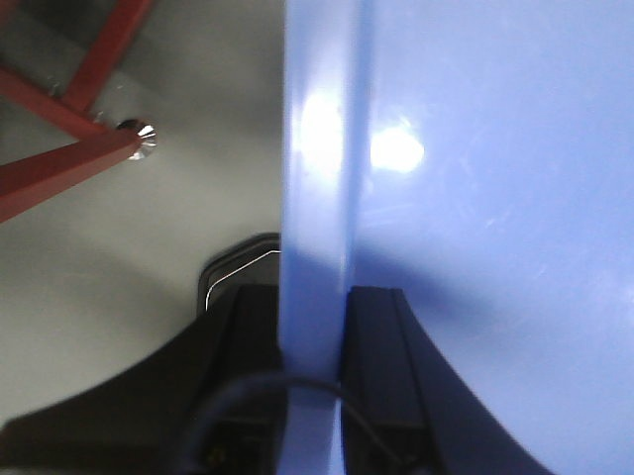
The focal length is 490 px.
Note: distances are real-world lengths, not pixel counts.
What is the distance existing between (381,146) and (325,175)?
3.9cm

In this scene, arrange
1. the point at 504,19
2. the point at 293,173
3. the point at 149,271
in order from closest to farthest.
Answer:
the point at 293,173, the point at 504,19, the point at 149,271

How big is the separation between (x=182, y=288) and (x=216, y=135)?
0.318m

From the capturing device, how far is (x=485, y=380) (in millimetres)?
155

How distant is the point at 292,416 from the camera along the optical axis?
0.369 feet

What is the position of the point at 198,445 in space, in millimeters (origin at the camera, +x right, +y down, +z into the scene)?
(-14, 31, 66)

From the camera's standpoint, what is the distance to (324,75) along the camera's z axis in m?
0.097

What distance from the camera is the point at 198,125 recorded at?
0.964 metres

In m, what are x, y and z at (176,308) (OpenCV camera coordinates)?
(-0.265, 0.191, 1.007)

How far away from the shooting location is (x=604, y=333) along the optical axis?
0.151 meters

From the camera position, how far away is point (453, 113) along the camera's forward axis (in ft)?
0.426

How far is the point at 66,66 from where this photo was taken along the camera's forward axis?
1.100 metres

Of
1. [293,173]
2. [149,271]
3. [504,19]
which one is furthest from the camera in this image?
[149,271]

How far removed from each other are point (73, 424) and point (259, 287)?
5.3cm

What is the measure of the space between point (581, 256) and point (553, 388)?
45mm

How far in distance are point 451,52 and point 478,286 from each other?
0.220ft

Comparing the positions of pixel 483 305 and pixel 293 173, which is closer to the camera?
pixel 293 173

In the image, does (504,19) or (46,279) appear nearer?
(504,19)

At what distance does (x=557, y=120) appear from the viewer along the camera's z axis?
132 millimetres

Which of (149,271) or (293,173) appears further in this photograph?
(149,271)

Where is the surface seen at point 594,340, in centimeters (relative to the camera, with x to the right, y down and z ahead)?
(8.9, 3.9, 15.2)

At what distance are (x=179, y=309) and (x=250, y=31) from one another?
61.8cm

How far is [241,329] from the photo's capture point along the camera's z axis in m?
0.097
